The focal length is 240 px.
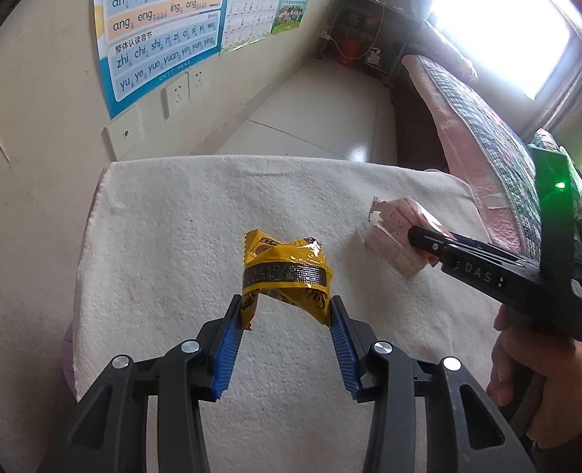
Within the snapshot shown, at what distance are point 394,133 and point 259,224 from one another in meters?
1.355

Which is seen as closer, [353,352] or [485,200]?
[353,352]

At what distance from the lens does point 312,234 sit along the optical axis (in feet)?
0.711

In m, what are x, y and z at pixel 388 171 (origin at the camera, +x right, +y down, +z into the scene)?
(0.128, -0.086, 0.288)

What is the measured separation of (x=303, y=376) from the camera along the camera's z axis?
15.6cm

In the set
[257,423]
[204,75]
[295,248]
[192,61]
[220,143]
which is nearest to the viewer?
[295,248]

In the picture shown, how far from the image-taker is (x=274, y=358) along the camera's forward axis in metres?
0.159

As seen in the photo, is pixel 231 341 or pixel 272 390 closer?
pixel 231 341

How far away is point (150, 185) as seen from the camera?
19.8cm

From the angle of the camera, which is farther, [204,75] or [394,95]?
[394,95]

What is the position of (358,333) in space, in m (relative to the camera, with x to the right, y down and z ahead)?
(0.026, 0.037, 0.084)

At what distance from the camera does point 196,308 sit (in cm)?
16.1

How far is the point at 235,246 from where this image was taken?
0.194m

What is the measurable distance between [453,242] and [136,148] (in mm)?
564

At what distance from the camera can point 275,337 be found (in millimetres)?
167

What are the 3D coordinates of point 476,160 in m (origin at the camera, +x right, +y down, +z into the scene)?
(0.469, -0.196, 0.450)

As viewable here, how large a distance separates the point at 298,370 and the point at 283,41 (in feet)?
4.192

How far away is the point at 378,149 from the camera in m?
1.113

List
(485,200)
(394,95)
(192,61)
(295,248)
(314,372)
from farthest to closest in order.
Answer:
(394,95) > (192,61) > (485,200) > (314,372) > (295,248)

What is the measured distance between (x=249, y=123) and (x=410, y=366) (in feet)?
3.497

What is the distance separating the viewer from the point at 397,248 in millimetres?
206

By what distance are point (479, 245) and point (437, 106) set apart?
2.760 feet

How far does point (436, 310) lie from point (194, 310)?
0.232m
